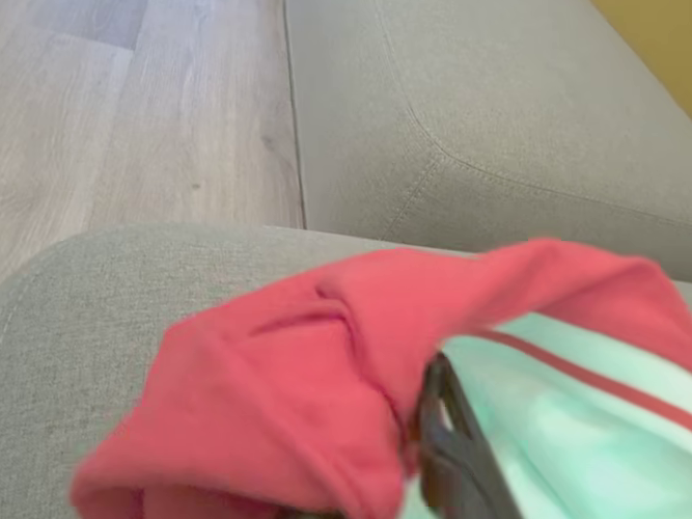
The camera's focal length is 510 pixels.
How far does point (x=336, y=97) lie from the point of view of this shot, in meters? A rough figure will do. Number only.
0.64

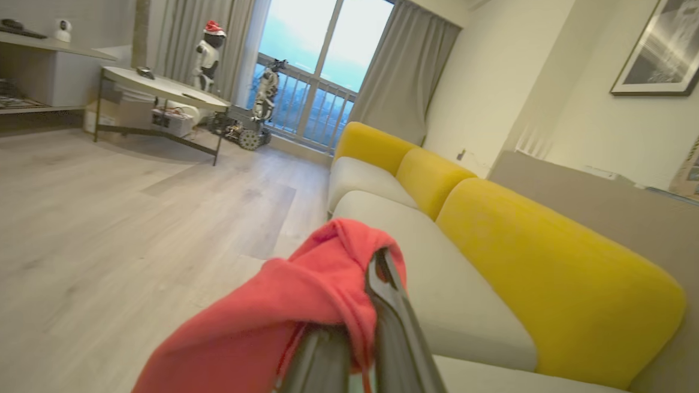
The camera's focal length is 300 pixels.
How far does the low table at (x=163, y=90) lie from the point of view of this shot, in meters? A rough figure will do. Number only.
1.87

